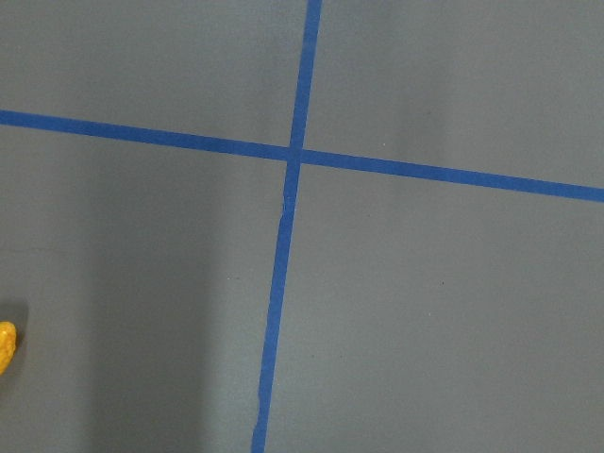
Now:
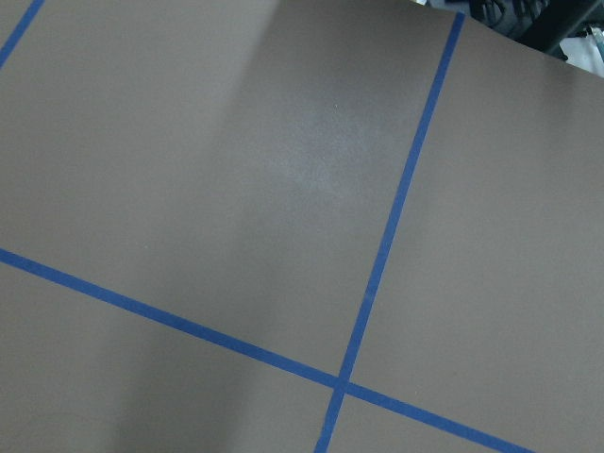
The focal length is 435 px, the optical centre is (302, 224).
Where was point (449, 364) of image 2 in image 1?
[419, 104]
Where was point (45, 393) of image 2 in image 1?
out of view
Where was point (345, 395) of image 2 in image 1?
[302, 165]
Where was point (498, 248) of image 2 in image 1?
out of view
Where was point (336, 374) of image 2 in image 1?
[287, 144]
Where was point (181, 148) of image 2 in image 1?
out of view
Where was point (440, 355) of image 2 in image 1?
[406, 95]
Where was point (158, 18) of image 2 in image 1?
out of view
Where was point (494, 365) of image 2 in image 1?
[473, 93]
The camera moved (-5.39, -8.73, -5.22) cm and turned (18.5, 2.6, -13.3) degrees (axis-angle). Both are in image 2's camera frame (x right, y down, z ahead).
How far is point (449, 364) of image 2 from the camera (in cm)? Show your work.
In image 1: (419, 104)
Lens distortion: small
Corrected for the turn = (419, 104) rotated by (-18.5, -2.6, 13.3) degrees = (403, 273)
Parallax in y = 273 − 364 = -91 px
Pixels from centre = 273 − 224 = 49 px
Depth = (focal length × move down − pixels from centre × move ahead) / parallax = (435 × (-8.73) − 49 × (-5.22)) / (-91) = (-3797.55 − (-255.78)) / (-91) = -3541.77 / (-91) = 38.9 cm
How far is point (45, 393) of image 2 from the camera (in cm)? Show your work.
In image 1: out of view, so can't triangulate
Estimated depth ≈ 34.8 cm
